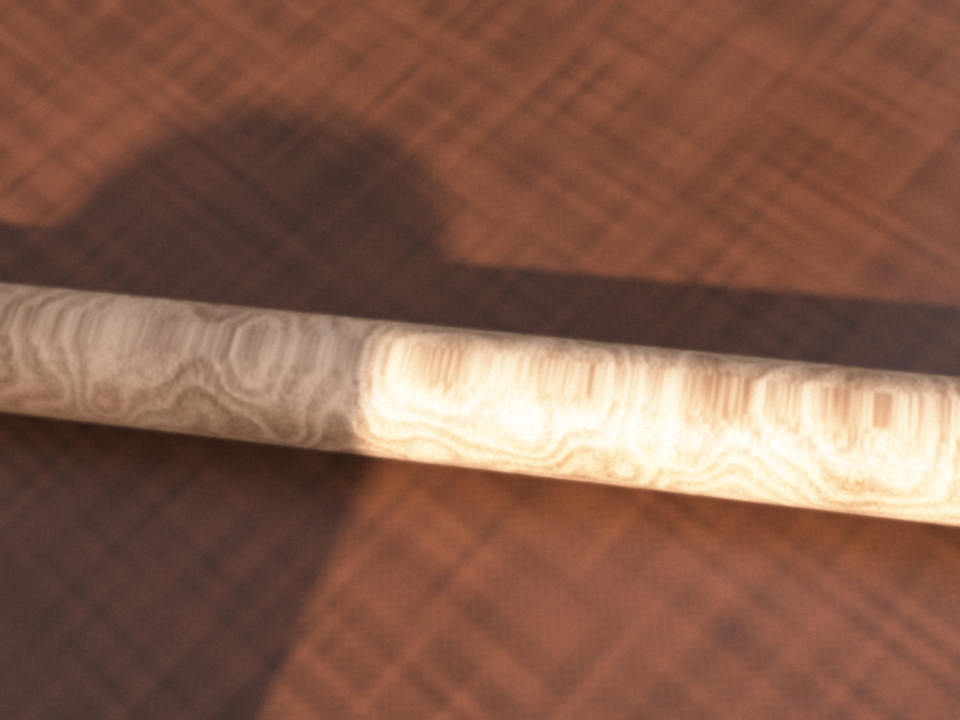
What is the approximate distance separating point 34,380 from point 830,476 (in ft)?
0.472

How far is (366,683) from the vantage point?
0.236 metres

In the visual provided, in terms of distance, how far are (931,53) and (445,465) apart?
0.137 meters

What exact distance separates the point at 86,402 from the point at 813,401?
0.131 metres

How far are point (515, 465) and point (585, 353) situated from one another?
0.023 meters

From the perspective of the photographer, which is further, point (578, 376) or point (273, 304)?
point (273, 304)

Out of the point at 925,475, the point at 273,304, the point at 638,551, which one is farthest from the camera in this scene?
the point at 273,304

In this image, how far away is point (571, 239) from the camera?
0.277 metres

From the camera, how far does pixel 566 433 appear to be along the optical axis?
0.759 ft

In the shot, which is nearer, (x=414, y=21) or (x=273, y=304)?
(x=273, y=304)

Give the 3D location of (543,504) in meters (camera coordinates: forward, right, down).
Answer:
(0.249, 0.012, 0.026)

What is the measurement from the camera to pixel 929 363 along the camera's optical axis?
253mm

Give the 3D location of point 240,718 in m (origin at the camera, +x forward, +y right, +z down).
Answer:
(0.236, -0.042, 0.062)

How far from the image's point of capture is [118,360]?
247mm

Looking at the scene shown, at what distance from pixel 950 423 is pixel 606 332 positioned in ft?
0.232

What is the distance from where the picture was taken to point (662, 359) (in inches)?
9.19

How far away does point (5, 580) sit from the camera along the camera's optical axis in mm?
255

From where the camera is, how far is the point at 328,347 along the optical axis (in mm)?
241

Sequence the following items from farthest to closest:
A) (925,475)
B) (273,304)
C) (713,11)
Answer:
1. (713,11)
2. (273,304)
3. (925,475)

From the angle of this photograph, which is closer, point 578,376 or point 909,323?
point 578,376

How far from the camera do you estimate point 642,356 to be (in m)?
0.234

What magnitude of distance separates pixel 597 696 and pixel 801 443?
0.055 metres

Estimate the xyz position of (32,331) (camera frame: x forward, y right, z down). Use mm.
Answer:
(251, -83, -5)
